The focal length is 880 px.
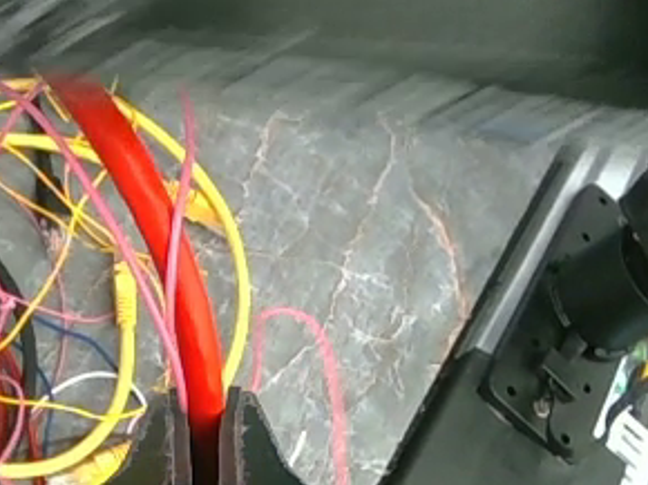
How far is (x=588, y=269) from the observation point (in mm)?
510

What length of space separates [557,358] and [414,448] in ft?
0.364

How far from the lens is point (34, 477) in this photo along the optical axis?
339 millimetres

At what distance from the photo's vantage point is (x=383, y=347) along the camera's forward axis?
468 millimetres

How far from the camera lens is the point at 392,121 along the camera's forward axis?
554mm

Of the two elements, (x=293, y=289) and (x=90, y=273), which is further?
(x=293, y=289)

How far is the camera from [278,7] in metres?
0.088

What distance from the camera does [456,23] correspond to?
0.299 ft

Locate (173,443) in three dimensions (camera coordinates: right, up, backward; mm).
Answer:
(-20, -26, -112)

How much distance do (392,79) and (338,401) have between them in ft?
1.182

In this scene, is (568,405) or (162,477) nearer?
(162,477)

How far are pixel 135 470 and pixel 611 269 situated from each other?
431 mm

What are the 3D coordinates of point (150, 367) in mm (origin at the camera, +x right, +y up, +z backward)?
(-79, -57, -393)

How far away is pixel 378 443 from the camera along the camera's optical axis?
43.9 cm

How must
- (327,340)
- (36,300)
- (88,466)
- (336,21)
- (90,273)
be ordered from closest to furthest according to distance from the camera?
(336,21), (88,466), (36,300), (90,273), (327,340)

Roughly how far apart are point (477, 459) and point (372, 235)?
0.439 ft

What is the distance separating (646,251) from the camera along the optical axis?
464mm

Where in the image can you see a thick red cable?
[128, 186]
